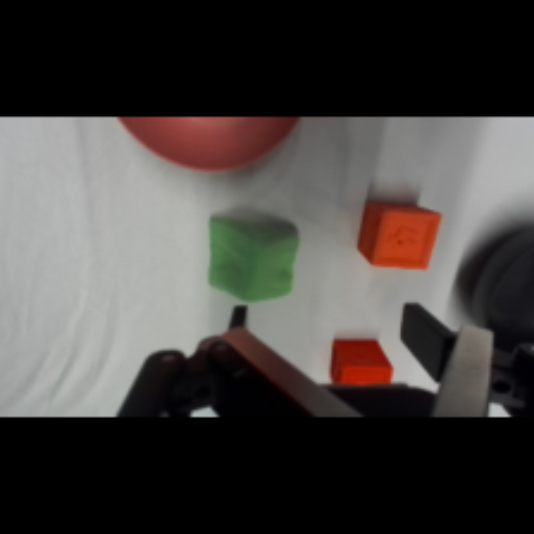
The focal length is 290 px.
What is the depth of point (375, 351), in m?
0.348
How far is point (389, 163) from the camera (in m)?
0.297
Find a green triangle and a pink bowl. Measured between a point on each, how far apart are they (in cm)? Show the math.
Green triangle: pixel (251, 253), depth ≈ 27.9 cm
Pink bowl: pixel (208, 141), depth ≈ 27.6 cm
Offset in the image plane ≈ 11.5 cm
Depth offset = 27.9 - 27.6 = 0.3 cm
Distance = √(offset in the image plane² + depth offset²) = √(11.5² + 0.3²) = 11.5 cm
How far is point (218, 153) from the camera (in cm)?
26.1
